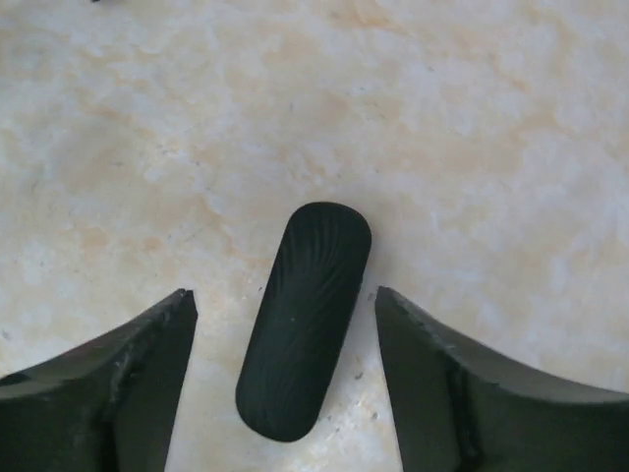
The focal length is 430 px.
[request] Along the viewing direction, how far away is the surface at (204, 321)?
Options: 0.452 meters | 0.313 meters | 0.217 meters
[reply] 0.313 meters
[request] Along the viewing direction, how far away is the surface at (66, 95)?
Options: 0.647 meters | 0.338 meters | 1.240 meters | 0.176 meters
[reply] 0.338 meters
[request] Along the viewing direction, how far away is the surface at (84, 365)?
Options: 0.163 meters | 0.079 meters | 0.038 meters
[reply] 0.079 meters
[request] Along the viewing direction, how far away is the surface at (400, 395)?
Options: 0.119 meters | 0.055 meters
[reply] 0.119 meters
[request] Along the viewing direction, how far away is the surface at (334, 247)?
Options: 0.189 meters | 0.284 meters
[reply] 0.284 meters
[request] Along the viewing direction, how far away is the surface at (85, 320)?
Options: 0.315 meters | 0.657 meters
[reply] 0.315 meters
